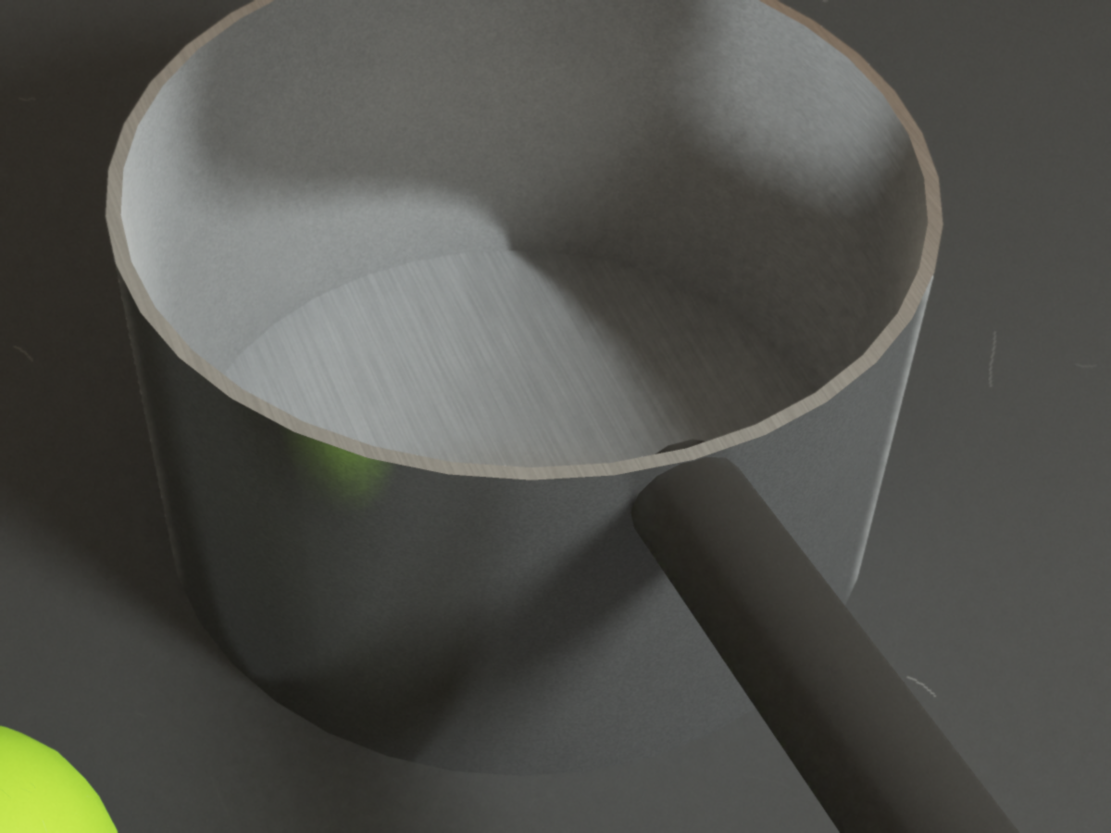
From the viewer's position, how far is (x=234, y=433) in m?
0.391

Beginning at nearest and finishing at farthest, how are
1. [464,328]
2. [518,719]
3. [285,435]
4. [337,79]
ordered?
[285,435], [518,719], [337,79], [464,328]

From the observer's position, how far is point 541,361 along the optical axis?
52.2 cm

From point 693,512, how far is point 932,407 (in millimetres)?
170

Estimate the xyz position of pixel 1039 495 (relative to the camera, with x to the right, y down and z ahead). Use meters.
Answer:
(0.115, 0.019, 0.502)

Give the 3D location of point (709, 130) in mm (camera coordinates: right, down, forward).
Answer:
(37, -69, 507)

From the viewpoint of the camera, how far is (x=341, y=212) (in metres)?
0.524

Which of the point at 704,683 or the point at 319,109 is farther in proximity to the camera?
the point at 319,109

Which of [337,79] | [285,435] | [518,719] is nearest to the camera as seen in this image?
[285,435]

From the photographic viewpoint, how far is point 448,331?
529mm

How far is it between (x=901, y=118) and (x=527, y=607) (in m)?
0.136

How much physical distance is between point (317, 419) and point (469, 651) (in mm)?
114

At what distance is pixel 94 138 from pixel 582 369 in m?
0.163

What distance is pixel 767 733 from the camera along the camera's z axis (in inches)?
17.75

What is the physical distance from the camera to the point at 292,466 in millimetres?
386

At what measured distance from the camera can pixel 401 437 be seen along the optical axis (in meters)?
0.503

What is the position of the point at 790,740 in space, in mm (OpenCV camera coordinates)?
(37, 51, 332)

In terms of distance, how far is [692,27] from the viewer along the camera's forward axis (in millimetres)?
491

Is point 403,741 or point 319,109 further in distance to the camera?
point 319,109

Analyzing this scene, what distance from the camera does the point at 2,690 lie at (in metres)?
0.453

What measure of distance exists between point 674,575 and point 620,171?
184mm

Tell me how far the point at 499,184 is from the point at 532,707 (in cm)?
16.3
